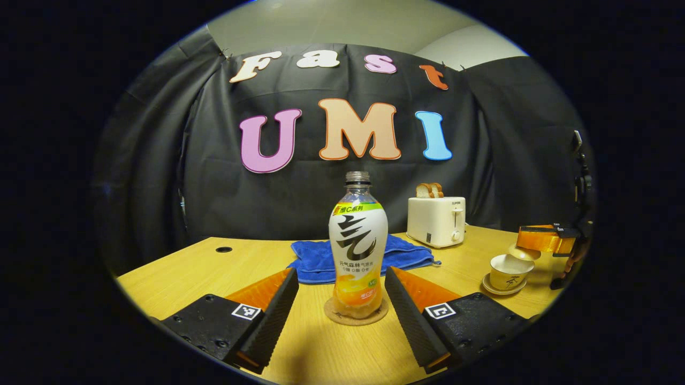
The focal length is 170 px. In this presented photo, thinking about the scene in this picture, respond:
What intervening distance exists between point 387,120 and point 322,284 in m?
0.79

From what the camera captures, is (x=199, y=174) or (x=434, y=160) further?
(x=434, y=160)

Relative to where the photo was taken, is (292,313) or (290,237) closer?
(292,313)

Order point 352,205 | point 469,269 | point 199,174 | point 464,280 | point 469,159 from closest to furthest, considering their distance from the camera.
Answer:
point 352,205, point 464,280, point 469,269, point 199,174, point 469,159

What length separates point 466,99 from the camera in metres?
0.77

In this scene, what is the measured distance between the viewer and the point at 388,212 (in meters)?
0.75

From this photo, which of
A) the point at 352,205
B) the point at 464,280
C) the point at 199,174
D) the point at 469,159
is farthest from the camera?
the point at 469,159

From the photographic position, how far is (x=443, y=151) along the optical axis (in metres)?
0.77

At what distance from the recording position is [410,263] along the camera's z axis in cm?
33.4

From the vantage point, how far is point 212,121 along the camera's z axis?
604 millimetres

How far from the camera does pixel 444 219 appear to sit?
439 mm

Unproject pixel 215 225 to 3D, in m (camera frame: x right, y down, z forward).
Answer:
(-0.572, 0.151, 0.598)

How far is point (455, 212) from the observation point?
1.419 feet

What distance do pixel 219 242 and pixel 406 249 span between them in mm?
625

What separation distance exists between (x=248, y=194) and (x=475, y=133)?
1312 millimetres

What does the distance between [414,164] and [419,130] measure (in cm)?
21.5

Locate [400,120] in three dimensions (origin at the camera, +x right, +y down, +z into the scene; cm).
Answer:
(27.9, -42.7, 74.6)

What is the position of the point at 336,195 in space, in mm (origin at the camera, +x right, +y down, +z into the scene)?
(-29, -3, 707)

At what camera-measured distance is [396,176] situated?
756mm

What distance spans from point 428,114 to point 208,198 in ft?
3.93

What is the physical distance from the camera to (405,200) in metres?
0.76

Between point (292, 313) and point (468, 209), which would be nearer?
point (292, 313)

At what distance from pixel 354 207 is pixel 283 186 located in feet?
1.93
